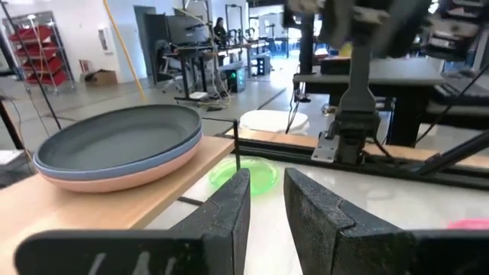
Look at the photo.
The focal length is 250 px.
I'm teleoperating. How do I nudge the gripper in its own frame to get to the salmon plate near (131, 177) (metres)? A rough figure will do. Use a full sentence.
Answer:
Move 0.13 meters to the left, 0.06 meters down and 0.12 meters forward.
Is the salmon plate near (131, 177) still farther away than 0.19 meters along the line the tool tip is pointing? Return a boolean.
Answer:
False
